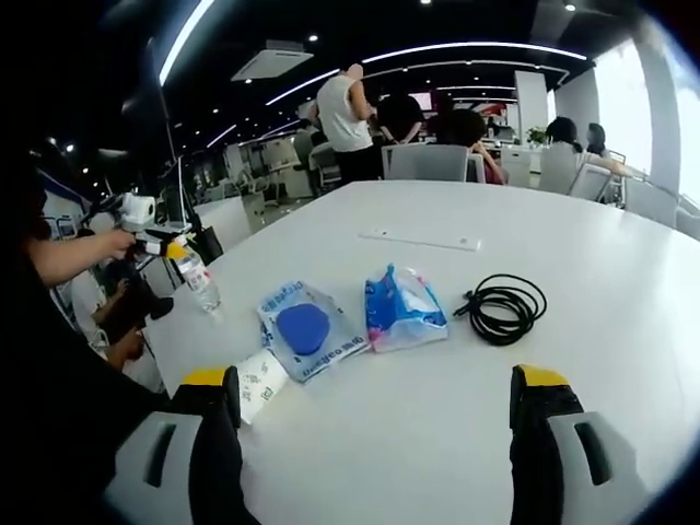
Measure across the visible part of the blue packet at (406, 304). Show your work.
Physical span ≈ 11.3 cm
Opposite edges: (364, 312), (437, 299)
Span in pixels = √((437 − 364)² + (312 − 299)²) = 74 px
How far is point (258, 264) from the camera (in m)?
0.59
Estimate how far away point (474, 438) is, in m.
0.17
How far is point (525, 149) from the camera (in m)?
2.09
